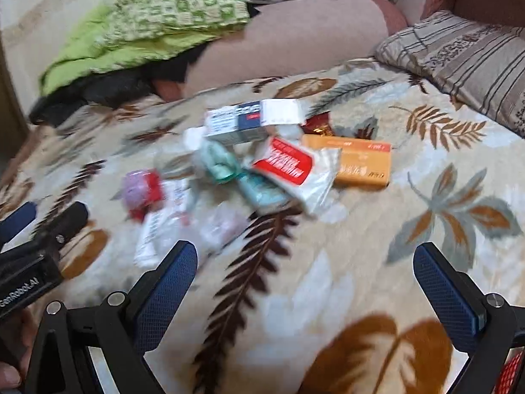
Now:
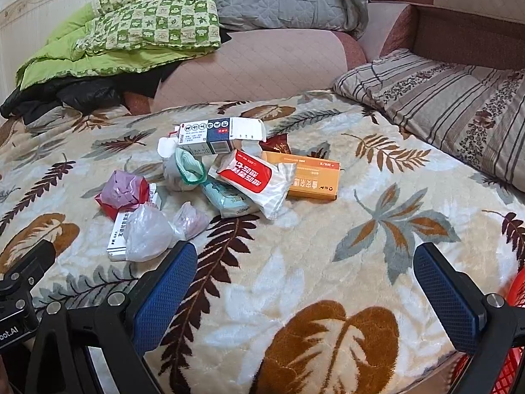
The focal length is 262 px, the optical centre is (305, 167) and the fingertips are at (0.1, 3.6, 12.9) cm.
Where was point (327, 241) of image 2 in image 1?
[379, 240]
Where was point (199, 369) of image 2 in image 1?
[233, 390]
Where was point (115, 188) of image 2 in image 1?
[139, 190]
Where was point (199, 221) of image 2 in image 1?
[234, 221]
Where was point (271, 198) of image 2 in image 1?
[313, 190]
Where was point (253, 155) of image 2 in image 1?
[292, 139]
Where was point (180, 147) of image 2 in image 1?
[208, 139]
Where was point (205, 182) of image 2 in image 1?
[239, 176]
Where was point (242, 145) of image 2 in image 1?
[278, 129]
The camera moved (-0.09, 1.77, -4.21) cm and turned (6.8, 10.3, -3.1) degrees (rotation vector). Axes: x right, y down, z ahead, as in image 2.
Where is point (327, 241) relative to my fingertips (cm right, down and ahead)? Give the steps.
Match in image 1: (379, 240)
Lens distortion: small
Corrected for the turn = (379, 240) rotated by (-6.8, -10.3, 3.1) degrees = (327, 275)
Parallax in y = 275 - 241 = 34 px
Pixels from centre = 275 - 167 = 108 px
Depth = (focal length · move down - pixels from centre · move ahead) / parallax = (262 · 1.77 - 108 · (-4.21)) / 34 = (463.74 - (-454.68)) / 34 = 918.42 / 34 = 27.0 cm
Right of the camera ≈ 2.3 cm
Down from the camera ≈ 7.9 cm
From the fingertips = (right, down, depth) - fingertips = (2.3, 7.9, 27.0) - (0.1, 3.6, 12.9) = (2.2, 4.3, 14.1) cm
If I closed now, would that point be between the fingertips? no
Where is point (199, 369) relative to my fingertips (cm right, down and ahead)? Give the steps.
Match in image 1: (233, 390)
Lens distortion: too large to triangulate
Depth by eye ≈ 14.4 cm
Right of the camera ≈ -8.2 cm
Down from the camera ≈ 15.5 cm
From the fingertips = (right, down, depth) - fingertips = (-8.2, 15.5, 14.4) - (0.1, 3.6, 12.9) = (-8.3, 11.9, 1.5) cm
If I closed now, would that point be between the fingertips? no
